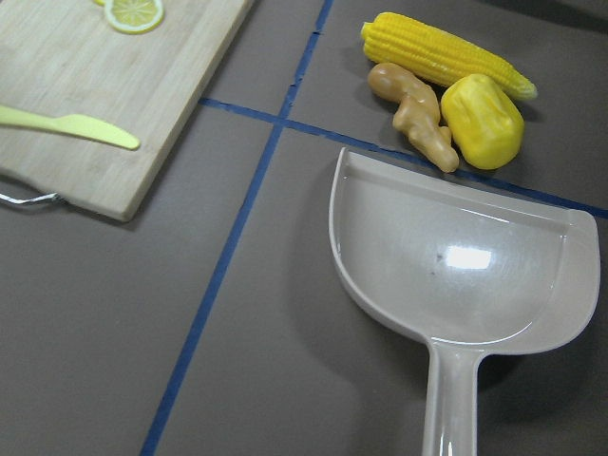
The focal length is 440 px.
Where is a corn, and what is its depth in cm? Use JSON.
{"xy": [440, 57], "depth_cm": 43.6}
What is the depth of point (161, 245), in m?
0.381
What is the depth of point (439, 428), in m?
0.294
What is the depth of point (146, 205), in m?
0.395
